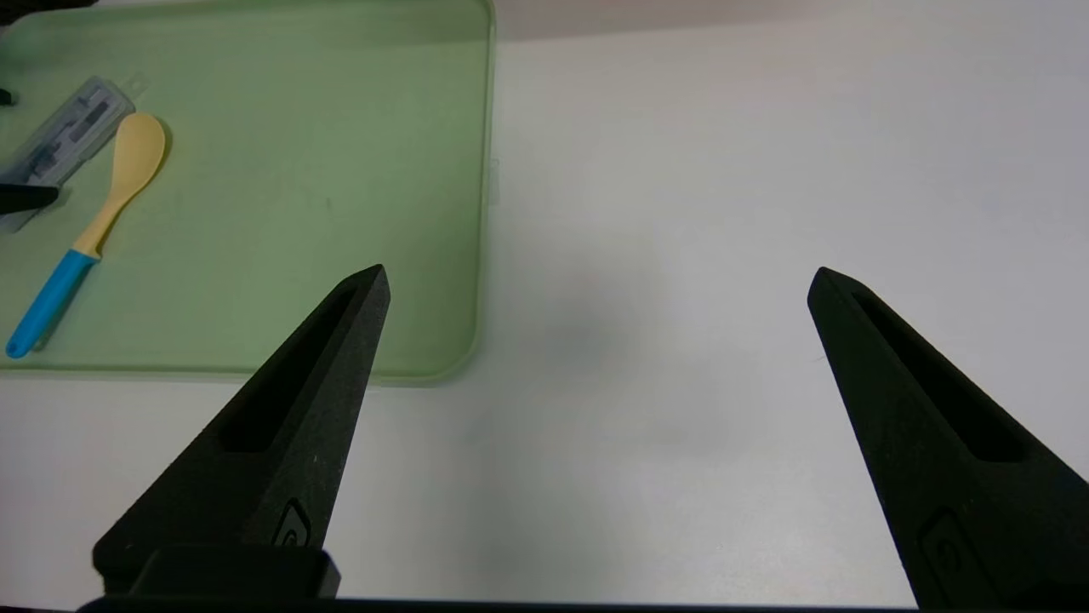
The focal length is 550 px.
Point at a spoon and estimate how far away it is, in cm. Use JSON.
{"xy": [141, 139], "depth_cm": 37.7}
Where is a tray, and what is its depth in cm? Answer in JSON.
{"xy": [319, 96], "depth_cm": 37.4}
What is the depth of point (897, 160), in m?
0.32
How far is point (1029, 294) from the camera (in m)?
0.29
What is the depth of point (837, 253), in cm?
31.1
